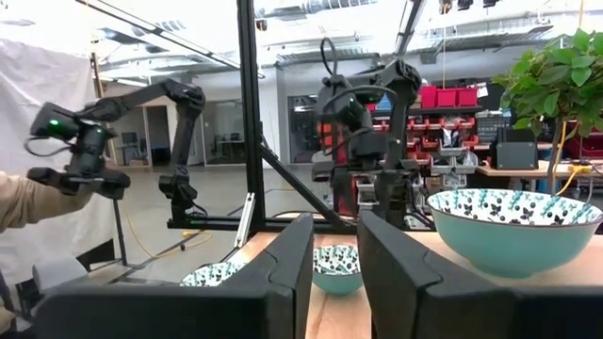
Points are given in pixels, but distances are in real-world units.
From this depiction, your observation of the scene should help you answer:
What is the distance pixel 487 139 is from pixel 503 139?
19.5 cm

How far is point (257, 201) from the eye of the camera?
2.781 ft

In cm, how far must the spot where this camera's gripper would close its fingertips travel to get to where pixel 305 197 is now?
71.2

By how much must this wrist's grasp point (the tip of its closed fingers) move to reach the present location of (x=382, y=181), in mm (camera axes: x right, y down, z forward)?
(127, -4, 419)

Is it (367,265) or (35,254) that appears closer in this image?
(367,265)

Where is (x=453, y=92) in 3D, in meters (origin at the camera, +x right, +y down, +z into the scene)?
(1.210, -0.643, 2.424)

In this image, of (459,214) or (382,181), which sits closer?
(459,214)

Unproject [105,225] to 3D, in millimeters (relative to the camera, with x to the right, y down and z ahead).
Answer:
(-1890, 506, 2896)

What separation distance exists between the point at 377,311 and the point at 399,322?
14 millimetres

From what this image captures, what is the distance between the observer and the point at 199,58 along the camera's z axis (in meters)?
5.247

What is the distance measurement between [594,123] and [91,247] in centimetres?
338.9

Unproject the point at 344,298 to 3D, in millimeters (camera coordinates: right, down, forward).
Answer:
(64, 191, 463)

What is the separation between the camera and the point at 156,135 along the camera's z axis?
5.217 meters

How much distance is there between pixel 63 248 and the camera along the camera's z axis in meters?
2.500

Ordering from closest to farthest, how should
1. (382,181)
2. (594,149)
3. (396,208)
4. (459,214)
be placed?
(459,214)
(382,181)
(396,208)
(594,149)

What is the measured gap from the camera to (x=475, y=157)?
7.683 ft

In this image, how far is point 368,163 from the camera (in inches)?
21.17

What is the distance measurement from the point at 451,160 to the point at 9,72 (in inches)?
131.40

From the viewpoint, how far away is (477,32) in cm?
446.1

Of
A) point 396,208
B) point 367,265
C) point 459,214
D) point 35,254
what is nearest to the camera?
point 367,265

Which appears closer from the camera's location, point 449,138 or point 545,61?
point 545,61

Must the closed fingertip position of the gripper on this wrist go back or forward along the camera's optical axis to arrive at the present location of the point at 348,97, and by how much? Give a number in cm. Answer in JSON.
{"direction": "forward", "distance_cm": 40.5}

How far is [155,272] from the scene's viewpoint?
2758mm

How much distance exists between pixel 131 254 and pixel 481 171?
337.2cm

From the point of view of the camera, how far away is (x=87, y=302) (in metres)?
0.034

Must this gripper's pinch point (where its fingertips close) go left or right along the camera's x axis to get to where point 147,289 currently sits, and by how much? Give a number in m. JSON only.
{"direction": "left", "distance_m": 0.028}

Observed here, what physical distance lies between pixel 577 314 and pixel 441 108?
2.597 meters
